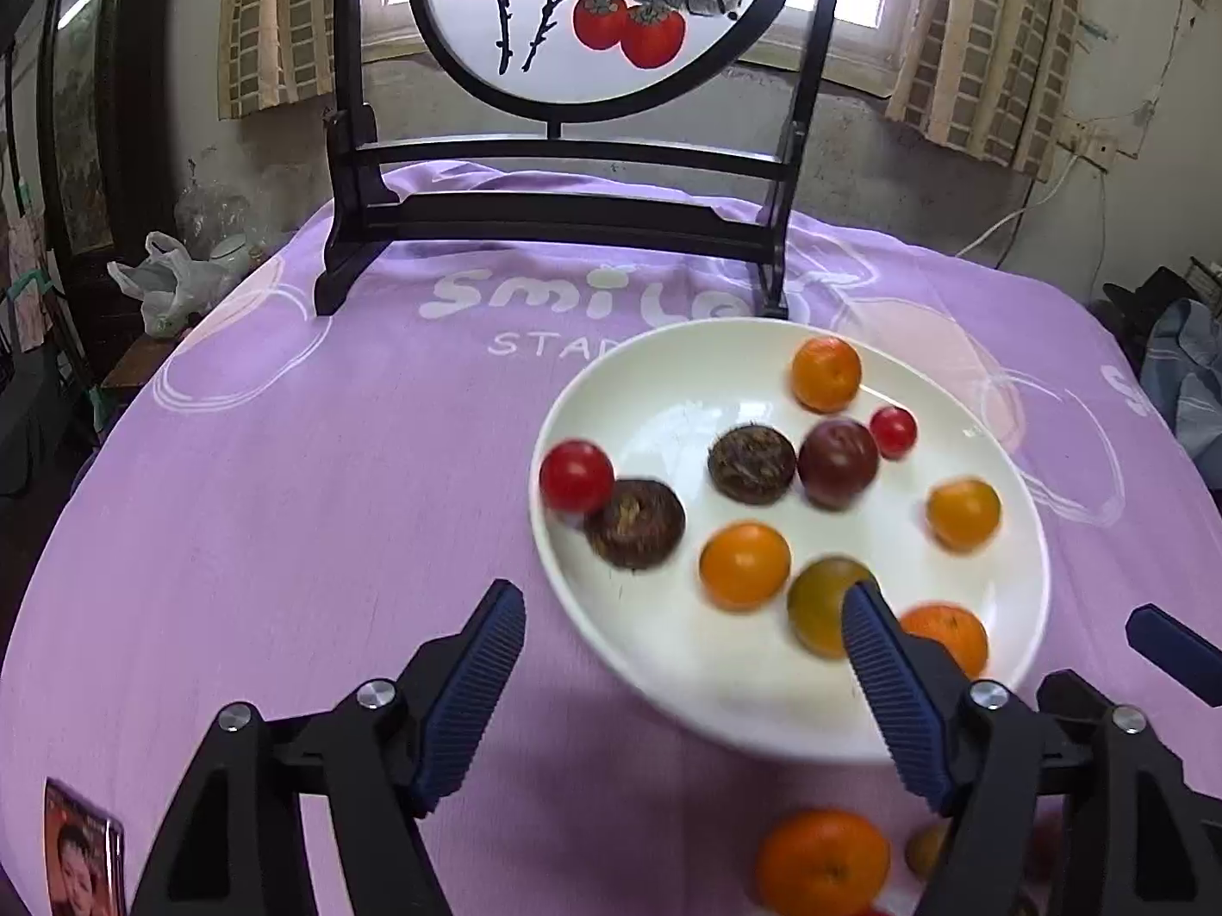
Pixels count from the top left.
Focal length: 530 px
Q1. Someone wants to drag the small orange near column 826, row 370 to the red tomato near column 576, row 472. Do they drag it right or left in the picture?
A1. Left.

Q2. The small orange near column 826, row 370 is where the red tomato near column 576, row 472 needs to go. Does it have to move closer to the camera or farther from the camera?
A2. Farther.

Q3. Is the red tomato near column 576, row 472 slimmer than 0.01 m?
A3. No.

